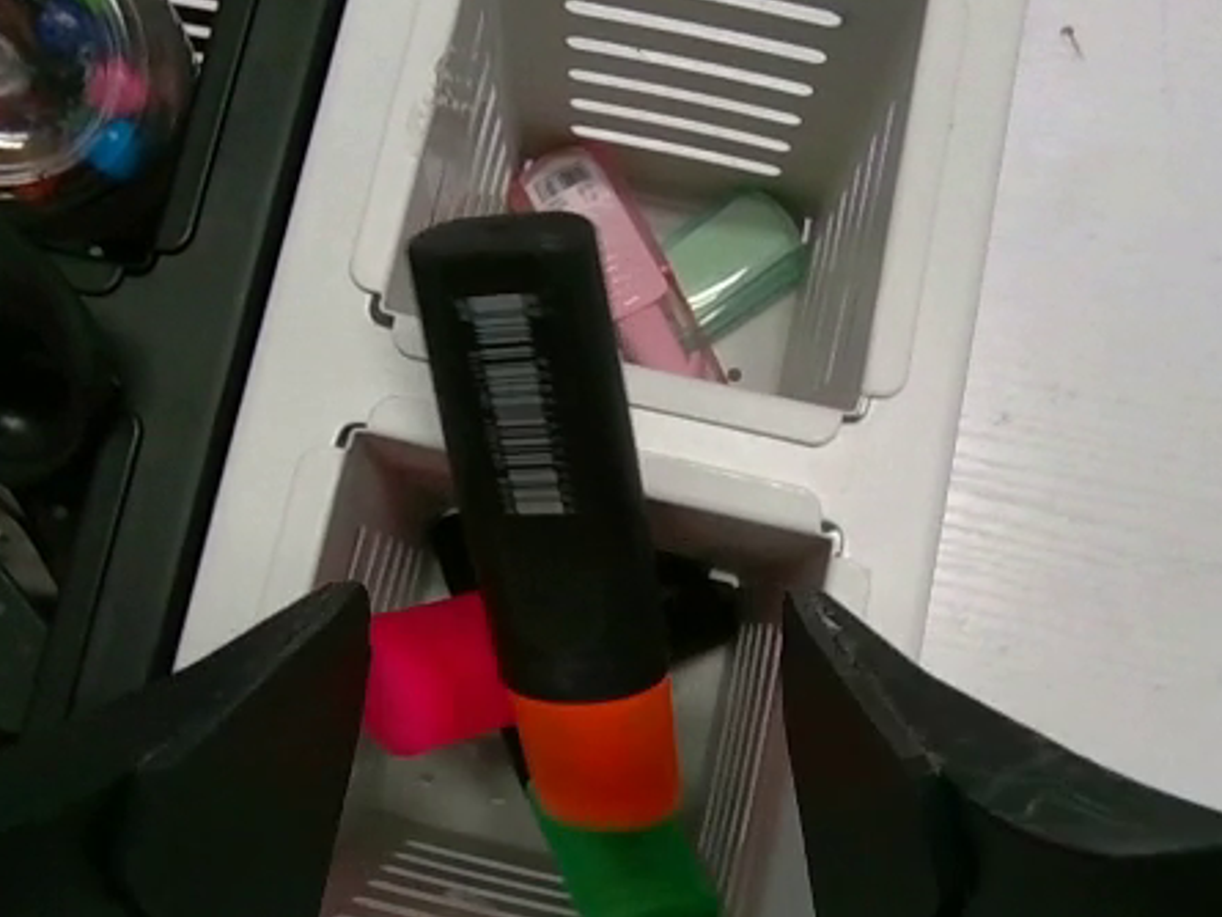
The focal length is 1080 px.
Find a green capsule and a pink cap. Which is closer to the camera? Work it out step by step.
Green capsule: pixel (731, 262), depth ≈ 25.9 cm
Pink cap: pixel (429, 668), depth ≈ 16.8 cm
Comparison: 16.8 < 25.9
Closer to the camera: pink cap
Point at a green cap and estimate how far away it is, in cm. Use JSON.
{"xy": [635, 879], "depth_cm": 17.0}
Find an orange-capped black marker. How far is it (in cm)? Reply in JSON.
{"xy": [547, 426], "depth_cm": 14.1}
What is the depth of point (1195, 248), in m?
0.304
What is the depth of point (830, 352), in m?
0.198
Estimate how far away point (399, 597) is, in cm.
21.5
